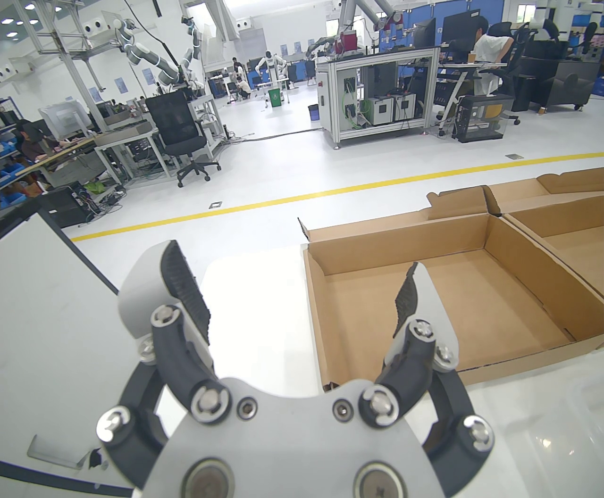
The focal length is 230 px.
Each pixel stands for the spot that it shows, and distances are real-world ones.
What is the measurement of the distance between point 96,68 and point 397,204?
4842mm

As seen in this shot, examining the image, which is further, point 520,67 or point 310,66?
point 310,66

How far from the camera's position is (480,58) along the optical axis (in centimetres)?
231.1

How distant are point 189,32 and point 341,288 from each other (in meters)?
4.888

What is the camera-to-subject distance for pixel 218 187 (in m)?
2.607

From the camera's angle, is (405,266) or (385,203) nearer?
(405,266)

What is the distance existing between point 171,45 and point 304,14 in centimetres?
326.5

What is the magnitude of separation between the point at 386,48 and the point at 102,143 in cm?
398.2

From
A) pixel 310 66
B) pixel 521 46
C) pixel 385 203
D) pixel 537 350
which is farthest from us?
pixel 310 66

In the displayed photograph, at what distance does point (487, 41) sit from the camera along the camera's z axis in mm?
2118

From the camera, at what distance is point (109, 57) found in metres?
3.127

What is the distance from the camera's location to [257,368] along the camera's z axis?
12.25 inches

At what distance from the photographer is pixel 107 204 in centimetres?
293.7

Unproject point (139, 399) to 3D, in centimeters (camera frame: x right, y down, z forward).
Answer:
(-4.7, 4.5, 6.5)

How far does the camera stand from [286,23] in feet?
16.025

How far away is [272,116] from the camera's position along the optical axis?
457.3 cm

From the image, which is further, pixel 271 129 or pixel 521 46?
pixel 271 129

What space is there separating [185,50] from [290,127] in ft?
6.953

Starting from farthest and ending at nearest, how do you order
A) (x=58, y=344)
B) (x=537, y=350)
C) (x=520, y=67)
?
(x=520, y=67)
(x=58, y=344)
(x=537, y=350)

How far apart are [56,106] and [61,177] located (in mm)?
941

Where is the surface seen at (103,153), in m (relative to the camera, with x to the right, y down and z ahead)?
(-2.681, -1.373, 3.006)

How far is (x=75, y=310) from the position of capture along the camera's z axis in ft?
1.399

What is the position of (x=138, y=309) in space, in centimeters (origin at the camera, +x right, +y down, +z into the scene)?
(-5.6, 2.1, 8.0)
